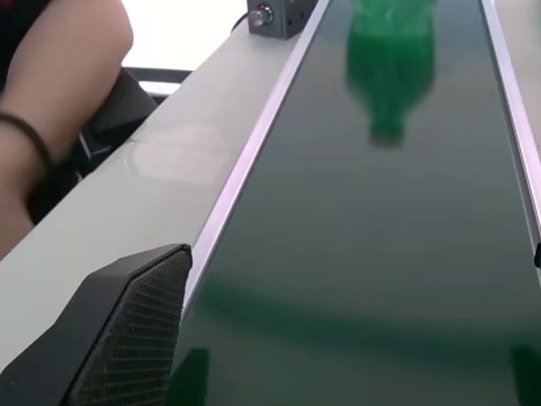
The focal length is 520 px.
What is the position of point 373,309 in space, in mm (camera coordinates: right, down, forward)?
(22, 23, 107)

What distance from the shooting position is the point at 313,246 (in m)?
0.12

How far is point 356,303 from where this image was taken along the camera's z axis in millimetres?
108

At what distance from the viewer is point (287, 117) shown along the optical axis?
0.17m

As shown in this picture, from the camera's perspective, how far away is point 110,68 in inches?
17.28

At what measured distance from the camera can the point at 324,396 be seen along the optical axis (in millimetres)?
95

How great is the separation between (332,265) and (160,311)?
4.3 centimetres

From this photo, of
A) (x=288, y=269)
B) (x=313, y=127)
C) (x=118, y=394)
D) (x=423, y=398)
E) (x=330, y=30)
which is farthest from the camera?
(x=330, y=30)

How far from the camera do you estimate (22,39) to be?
45.5 centimetres

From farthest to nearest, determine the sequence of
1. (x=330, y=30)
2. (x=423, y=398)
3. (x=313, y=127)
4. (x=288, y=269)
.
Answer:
(x=330, y=30), (x=313, y=127), (x=288, y=269), (x=423, y=398)

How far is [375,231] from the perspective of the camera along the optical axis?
0.12m

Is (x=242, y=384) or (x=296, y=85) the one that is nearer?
(x=242, y=384)

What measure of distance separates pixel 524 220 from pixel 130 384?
3.91 inches

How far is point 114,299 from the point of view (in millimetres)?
72

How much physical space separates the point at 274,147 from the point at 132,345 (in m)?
0.09

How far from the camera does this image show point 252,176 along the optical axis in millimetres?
144

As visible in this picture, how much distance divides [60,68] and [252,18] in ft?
0.52

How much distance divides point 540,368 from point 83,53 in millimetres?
421

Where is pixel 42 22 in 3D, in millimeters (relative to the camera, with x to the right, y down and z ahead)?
(-191, -152, 449)

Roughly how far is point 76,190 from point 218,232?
0.638 feet

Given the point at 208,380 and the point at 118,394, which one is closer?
the point at 118,394

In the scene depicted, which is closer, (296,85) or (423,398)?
(423,398)

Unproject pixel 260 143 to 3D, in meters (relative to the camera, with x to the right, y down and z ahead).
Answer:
(-0.003, -0.018, 0.158)
